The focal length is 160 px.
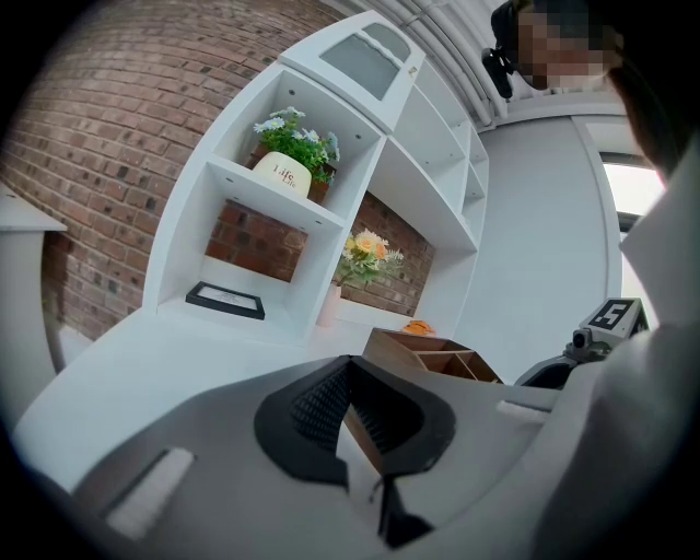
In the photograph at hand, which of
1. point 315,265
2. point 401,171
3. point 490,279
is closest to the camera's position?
point 315,265

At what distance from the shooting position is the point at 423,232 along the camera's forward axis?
76.8cm

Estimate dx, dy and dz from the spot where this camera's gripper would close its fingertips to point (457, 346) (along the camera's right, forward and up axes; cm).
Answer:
(17.7, 13.2, -6.6)

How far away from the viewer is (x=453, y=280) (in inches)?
29.92

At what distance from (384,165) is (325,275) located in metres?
0.375

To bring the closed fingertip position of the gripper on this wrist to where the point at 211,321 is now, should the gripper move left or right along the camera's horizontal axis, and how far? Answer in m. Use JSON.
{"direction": "left", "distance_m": 0.236}

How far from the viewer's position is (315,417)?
0.197 ft

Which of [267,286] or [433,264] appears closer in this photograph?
[267,286]

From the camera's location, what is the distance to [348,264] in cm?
38.7

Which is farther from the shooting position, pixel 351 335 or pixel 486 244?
pixel 486 244

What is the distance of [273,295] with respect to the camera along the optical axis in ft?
1.525

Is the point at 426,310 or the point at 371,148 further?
the point at 426,310

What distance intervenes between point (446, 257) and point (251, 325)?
3.016ft

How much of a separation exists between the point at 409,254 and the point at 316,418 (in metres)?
0.928

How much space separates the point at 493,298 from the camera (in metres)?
0.787

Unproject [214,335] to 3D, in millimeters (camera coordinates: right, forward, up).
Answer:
(-199, 196, -87)

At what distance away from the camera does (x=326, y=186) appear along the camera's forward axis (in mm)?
560

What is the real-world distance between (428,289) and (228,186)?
3.081 feet

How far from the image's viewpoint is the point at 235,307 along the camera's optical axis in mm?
281

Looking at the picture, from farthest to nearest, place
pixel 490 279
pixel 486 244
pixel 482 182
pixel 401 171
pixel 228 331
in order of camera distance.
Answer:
pixel 486 244, pixel 490 279, pixel 482 182, pixel 401 171, pixel 228 331

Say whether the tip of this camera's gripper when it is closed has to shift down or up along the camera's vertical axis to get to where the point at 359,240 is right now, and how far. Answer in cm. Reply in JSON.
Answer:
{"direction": "up", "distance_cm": 13.8}

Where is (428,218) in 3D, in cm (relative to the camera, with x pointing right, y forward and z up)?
(32.1, 61.9, 24.0)

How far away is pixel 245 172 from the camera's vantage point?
0.199 meters

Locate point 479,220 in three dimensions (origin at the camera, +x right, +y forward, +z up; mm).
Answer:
(671, 701, 291)

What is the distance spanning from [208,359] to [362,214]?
685 mm

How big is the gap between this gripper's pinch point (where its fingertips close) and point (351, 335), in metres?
0.379

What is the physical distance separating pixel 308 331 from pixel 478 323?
101.6cm
